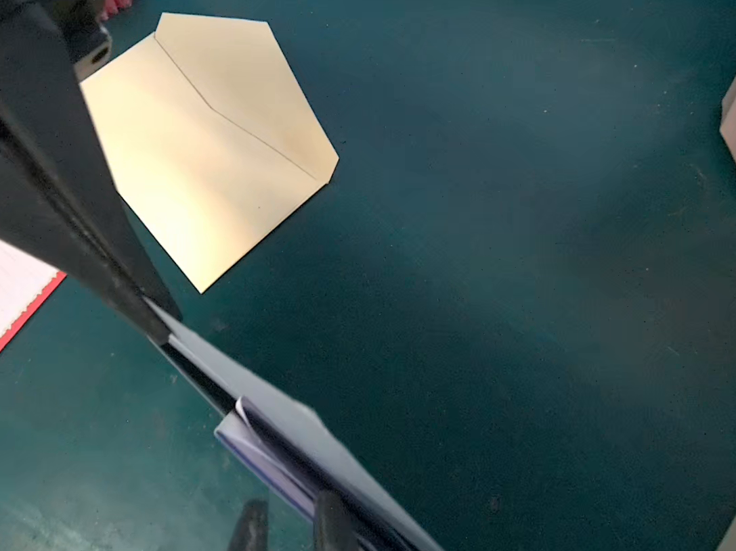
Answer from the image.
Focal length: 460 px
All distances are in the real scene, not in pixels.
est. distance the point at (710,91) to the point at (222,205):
334 millimetres
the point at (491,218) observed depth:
306 millimetres
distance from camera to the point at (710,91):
355 millimetres
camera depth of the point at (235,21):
379 millimetres
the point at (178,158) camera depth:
315 millimetres
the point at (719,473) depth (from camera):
253 millimetres
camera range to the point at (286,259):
287 millimetres
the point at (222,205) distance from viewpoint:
301 millimetres
